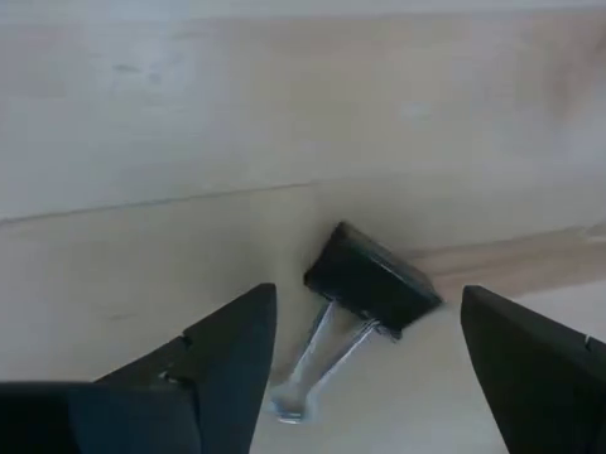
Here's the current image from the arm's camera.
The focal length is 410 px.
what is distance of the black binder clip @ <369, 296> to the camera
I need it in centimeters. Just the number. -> 11.3
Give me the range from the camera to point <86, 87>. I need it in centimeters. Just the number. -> 10.5
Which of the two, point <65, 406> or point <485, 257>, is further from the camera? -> point <485, 257>
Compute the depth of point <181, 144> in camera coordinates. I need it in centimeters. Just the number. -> 11.0
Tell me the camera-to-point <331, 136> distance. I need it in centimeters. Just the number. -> 11.5
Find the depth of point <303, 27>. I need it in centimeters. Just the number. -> 11.1
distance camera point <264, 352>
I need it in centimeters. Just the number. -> 9.2
